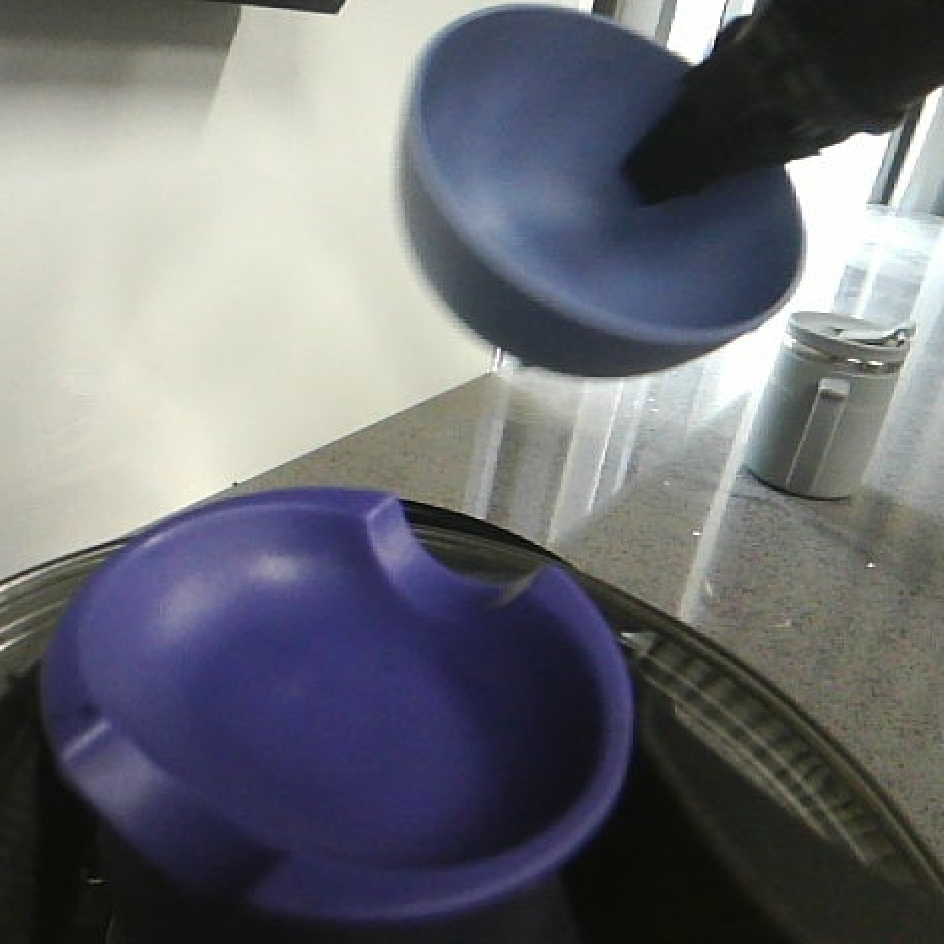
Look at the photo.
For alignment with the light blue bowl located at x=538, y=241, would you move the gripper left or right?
Right.
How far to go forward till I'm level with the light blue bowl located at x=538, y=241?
29.5cm.
